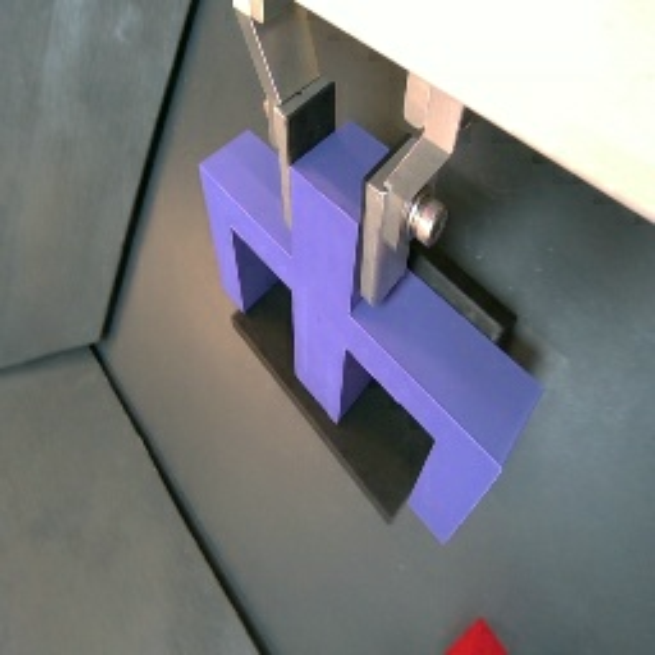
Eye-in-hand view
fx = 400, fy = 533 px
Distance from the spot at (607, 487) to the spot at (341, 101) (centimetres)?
19 cm
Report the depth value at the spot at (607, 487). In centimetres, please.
17 cm
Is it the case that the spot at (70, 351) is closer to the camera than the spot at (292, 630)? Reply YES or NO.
NO
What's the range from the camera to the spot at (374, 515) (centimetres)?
23 cm
